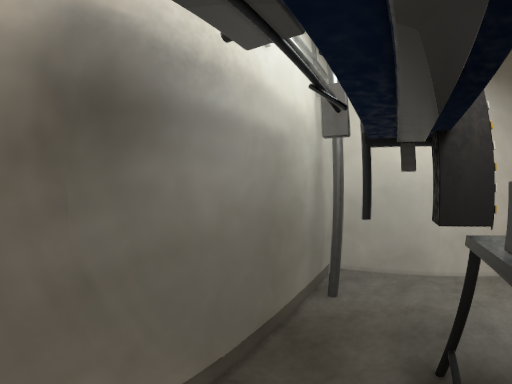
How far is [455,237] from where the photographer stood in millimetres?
2078

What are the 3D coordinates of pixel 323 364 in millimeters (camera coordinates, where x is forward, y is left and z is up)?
(1105, -392, -1003)

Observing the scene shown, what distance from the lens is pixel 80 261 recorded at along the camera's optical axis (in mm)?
530

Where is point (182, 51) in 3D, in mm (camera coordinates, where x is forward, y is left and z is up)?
(823, 297, 568)

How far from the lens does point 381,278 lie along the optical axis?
7.818ft

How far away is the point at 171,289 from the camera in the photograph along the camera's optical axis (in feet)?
2.659

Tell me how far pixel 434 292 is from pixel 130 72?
2843mm

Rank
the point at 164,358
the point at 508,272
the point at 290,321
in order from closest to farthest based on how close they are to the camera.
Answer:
the point at 508,272 < the point at 164,358 < the point at 290,321

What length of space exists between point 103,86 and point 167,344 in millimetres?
944

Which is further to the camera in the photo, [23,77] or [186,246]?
[186,246]

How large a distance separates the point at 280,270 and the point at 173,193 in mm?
1022

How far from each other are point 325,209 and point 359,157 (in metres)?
0.865

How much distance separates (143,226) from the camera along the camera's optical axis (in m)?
0.723

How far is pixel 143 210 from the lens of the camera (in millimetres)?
724

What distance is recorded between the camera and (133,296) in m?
0.671

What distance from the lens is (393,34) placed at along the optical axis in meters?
0.367

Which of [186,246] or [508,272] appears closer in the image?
[508,272]

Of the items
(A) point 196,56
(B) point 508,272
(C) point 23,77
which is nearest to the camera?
(C) point 23,77

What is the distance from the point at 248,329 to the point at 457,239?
8.329 feet

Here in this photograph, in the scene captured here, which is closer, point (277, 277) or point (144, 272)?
point (144, 272)

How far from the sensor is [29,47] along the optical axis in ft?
1.136

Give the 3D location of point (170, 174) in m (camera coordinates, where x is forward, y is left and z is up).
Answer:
(0.819, 0.306, 0.063)

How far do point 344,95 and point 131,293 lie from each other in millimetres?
1536
